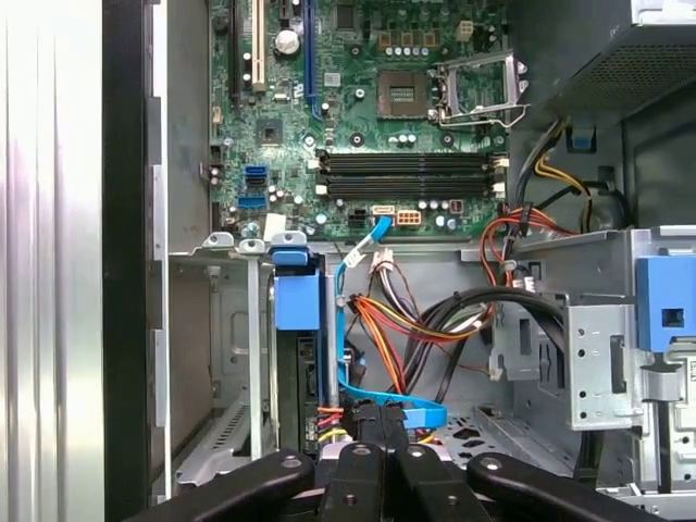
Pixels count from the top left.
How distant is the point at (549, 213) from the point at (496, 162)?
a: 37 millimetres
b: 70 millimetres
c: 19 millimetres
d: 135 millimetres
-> b
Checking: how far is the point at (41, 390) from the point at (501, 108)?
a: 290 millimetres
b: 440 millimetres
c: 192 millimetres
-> b
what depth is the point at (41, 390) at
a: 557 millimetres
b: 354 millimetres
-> b
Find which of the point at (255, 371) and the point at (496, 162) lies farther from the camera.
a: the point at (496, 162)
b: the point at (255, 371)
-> a
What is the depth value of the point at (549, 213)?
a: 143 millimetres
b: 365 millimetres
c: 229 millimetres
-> b
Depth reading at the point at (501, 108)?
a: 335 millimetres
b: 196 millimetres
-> a
